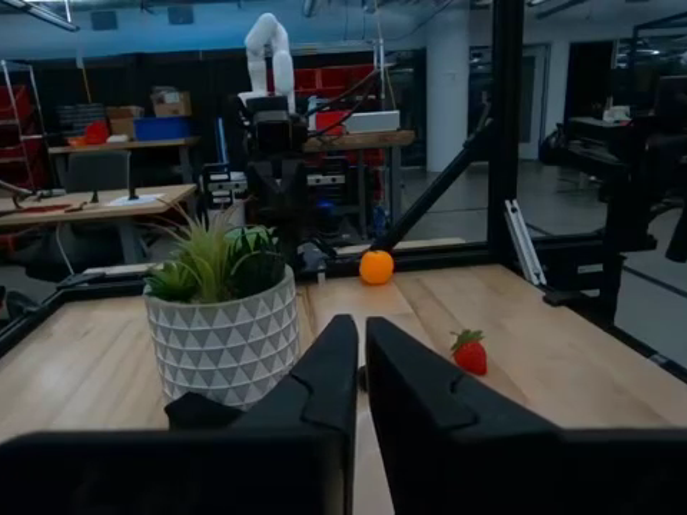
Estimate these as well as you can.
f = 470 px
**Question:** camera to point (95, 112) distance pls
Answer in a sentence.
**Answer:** The camera is 5.37m from point (95, 112).

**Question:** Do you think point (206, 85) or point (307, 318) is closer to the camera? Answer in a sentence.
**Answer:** I'd say point (307, 318).

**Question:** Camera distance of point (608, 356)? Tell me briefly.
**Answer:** Estimated at 0.51m.

